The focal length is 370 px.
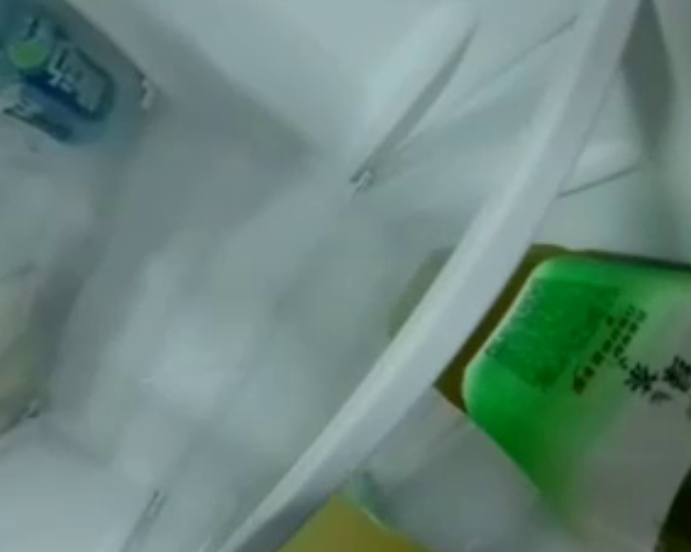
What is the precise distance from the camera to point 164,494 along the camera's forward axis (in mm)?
342

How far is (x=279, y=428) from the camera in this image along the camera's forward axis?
1.170ft

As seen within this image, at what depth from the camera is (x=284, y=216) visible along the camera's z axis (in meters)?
0.341

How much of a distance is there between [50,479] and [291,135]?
40.7cm

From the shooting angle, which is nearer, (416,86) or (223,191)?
(416,86)

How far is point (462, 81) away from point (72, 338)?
15.53 inches

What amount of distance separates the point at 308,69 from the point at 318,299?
20.4 cm

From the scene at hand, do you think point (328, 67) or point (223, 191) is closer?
point (328, 67)

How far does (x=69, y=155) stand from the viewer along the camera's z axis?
237 mm

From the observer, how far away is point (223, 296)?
1.116ft

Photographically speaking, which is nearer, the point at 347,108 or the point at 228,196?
the point at 347,108

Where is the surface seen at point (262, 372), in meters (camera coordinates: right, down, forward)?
(-0.077, 0.092, 0.350)

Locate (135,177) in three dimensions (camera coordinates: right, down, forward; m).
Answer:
(-0.187, -0.105, 0.320)

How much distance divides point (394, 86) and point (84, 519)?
41.5 cm

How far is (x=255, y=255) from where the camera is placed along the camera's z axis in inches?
13.43

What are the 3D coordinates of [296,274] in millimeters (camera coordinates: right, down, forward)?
(-43, -2, 347)

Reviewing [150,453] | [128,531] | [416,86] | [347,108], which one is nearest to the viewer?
[416,86]

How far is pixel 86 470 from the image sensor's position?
29.9 centimetres

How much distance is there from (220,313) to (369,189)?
0.172 meters

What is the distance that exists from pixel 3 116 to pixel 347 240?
0.276 m

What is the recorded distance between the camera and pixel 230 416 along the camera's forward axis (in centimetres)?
35.0

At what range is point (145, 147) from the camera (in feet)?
1.047

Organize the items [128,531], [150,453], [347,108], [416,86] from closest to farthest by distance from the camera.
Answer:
[416,86]
[347,108]
[128,531]
[150,453]
